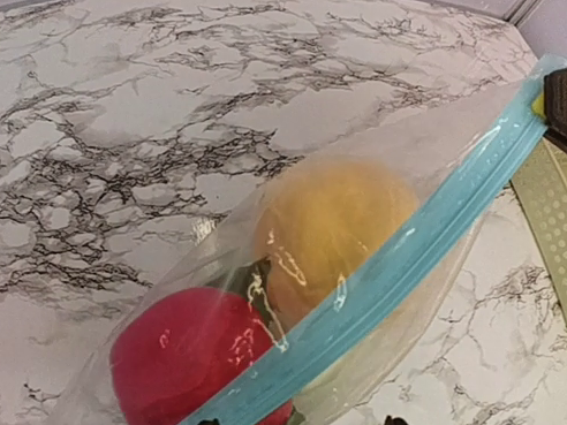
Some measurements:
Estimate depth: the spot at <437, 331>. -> Approximately 33.8 centimetres
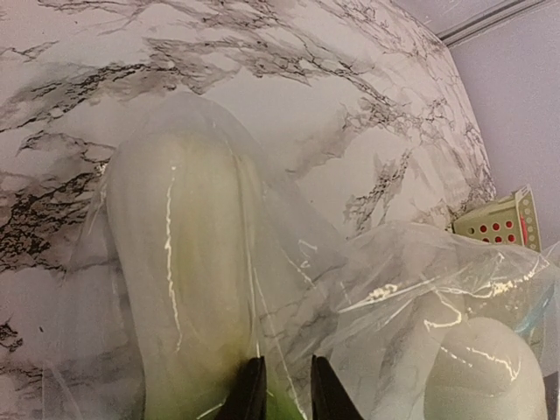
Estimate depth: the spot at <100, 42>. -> Approximately 11.6 centimetres
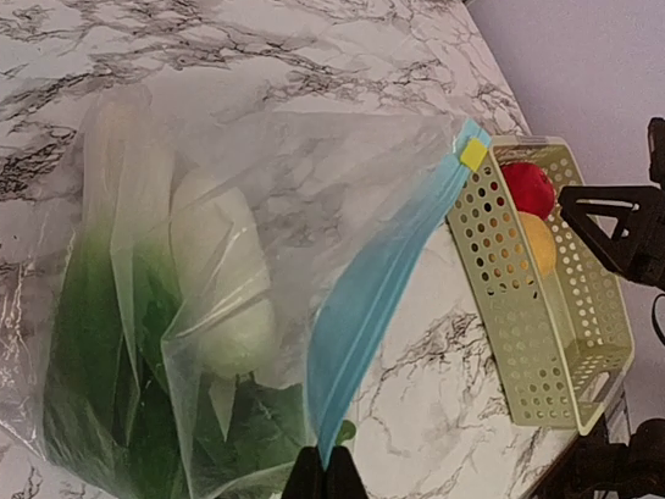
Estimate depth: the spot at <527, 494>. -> Approximately 36.5 centimetres
